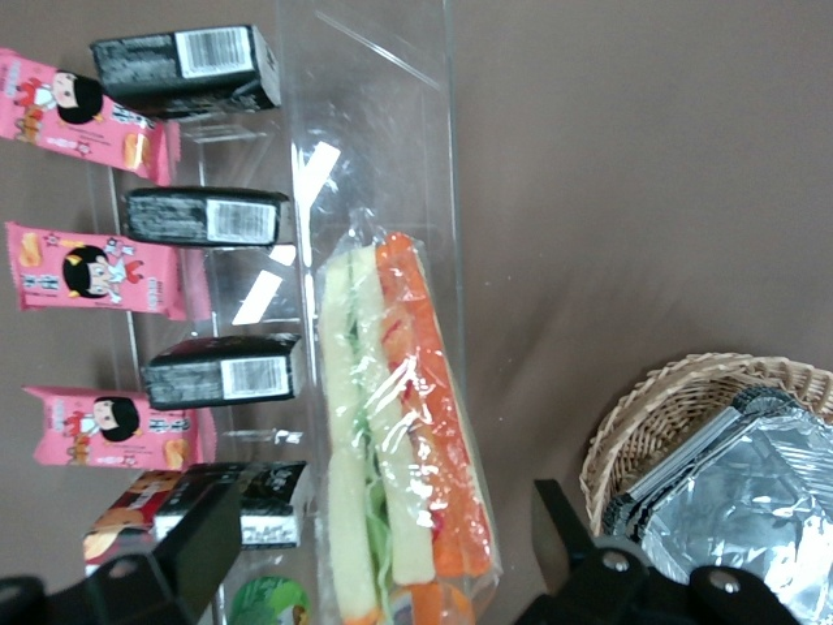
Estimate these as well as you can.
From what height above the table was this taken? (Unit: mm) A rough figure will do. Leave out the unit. 386
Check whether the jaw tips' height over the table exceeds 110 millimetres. yes
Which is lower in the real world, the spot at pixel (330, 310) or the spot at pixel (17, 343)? spot at pixel (17, 343)
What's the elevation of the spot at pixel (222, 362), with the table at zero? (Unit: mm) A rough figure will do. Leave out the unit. 140
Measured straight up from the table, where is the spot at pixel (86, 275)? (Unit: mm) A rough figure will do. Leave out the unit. 66
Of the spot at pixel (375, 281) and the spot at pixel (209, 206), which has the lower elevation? spot at pixel (209, 206)
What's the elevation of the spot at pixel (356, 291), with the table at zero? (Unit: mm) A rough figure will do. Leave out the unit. 171
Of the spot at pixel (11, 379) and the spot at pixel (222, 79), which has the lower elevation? spot at pixel (11, 379)
